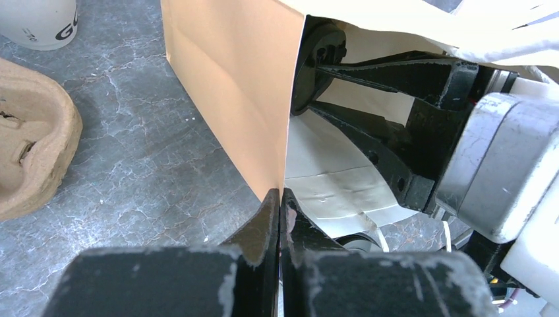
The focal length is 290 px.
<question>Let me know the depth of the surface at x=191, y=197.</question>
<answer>Its depth is about 30 cm.</answer>
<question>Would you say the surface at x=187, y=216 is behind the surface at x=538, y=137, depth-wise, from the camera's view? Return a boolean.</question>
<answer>True</answer>
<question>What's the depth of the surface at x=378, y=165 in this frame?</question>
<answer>Looks like 18 cm.</answer>
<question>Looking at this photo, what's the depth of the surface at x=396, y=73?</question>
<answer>I'd estimate 16 cm.</answer>
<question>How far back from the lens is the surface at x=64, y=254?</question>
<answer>The depth is 25 cm.</answer>
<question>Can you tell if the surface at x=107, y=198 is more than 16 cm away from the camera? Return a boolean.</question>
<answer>True</answer>
